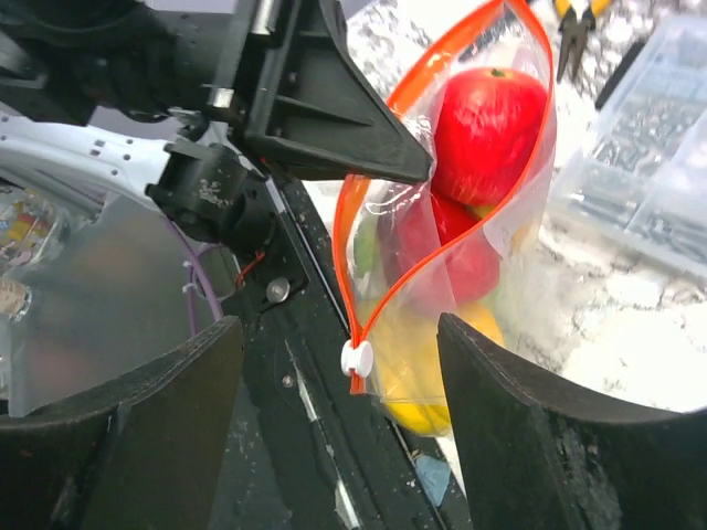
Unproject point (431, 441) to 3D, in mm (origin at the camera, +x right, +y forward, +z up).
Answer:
(64, 366, -147)

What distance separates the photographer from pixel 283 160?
223 millimetres

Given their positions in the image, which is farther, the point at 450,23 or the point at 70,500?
the point at 450,23

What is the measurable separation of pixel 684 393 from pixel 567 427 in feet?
1.076

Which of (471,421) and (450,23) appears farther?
(450,23)

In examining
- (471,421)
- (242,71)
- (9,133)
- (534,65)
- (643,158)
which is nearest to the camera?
(471,421)

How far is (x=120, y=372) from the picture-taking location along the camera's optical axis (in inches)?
21.54

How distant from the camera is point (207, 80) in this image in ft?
0.727

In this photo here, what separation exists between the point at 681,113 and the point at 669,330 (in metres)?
0.186

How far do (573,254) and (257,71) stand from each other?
295mm

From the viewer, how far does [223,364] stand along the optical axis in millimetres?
123

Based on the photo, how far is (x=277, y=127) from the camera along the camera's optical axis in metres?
0.213

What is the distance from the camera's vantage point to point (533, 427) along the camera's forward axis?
6.7 centimetres

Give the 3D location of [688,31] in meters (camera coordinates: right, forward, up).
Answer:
(0.272, 0.352, 0.193)

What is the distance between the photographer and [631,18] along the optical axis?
42.7 cm

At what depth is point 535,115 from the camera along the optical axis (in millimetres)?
227

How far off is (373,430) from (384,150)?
271 mm
